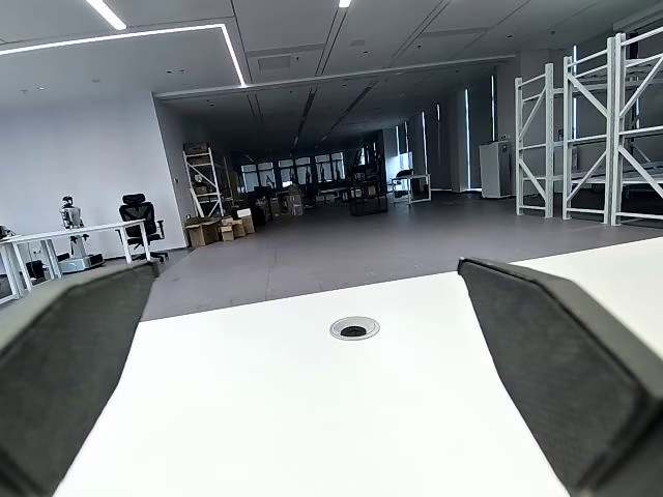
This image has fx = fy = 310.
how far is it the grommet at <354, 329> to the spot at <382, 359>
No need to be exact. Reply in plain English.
Straight-line distance, the grommet at <354, 329> to the spot at <382, 359>: 0.08 m.
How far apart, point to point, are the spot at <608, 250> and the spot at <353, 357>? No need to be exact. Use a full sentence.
A string stretched from the spot at <608, 250> to the spot at <353, 357> would measure 0.57 m.
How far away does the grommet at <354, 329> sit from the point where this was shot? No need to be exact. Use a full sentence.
From the lens, the grommet at <354, 329> is about 0.42 m away.
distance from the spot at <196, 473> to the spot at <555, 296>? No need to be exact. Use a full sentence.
The 3D distance between the spot at <196, 473> and the spot at <555, 296> comes to 0.26 m.
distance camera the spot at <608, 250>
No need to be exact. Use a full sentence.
In this image, the depth of the spot at <608, 250> is roughly 0.59 m.
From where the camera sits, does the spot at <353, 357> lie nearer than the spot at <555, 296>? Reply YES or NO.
NO.
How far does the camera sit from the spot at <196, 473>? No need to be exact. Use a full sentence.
Judging by eye, the spot at <196, 473> is 0.23 m from the camera.
